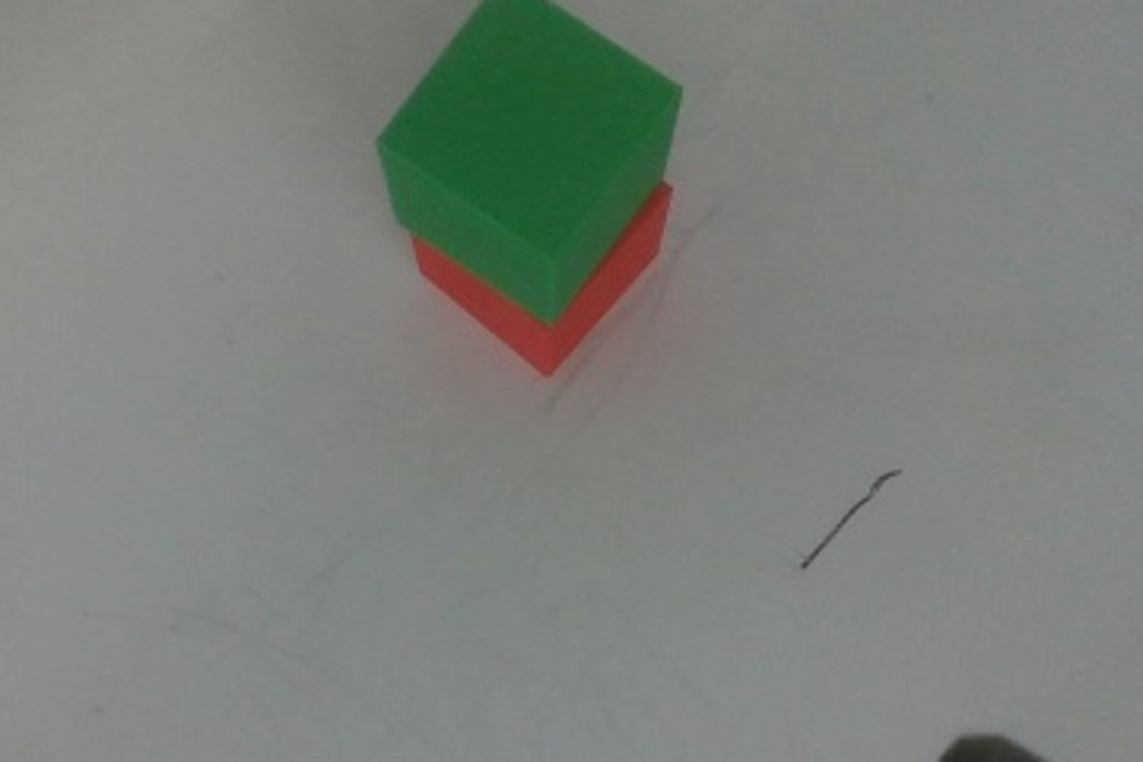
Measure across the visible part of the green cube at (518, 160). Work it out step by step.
True span ~ 6.4 cm
Opposite edges: (453, 256), (602, 38)
Span in the image = sqrt((602 - 453)**2 + (256 - 38)**2) = 264 px
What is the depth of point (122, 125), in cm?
43.8
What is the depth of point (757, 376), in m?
0.41
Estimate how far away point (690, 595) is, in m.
0.40
